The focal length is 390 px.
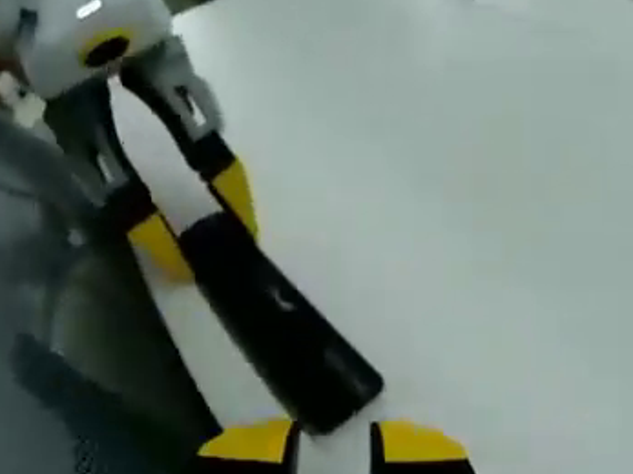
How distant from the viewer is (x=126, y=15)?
0.128 m

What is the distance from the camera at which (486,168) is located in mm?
251

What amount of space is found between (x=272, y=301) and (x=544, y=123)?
266 millimetres

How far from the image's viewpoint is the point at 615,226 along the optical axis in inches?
7.86

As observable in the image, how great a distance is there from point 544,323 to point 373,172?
152 millimetres

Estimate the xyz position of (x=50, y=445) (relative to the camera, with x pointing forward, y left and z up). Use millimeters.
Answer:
(127, 124, -96)

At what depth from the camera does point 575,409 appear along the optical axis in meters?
0.141

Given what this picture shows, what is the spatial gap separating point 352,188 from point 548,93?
0.230m

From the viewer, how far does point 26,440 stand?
0.384 ft

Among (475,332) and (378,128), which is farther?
(378,128)

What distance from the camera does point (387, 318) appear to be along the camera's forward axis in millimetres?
192

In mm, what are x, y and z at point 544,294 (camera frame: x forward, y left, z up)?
(182, -124, -32)

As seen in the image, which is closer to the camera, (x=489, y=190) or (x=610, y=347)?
(x=610, y=347)

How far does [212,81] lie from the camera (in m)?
0.417

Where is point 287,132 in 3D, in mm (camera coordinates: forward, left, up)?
(315, 25, 88)

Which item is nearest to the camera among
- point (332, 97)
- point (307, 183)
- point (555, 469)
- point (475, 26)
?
point (555, 469)

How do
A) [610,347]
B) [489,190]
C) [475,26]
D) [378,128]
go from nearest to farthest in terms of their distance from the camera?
[610,347]
[489,190]
[378,128]
[475,26]

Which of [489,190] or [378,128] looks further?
[378,128]

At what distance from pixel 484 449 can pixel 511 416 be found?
20 millimetres

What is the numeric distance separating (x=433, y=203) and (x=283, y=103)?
0.188 meters

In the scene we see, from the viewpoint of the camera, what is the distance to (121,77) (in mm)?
189

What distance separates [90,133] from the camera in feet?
0.583

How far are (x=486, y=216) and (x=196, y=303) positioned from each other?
18.3cm
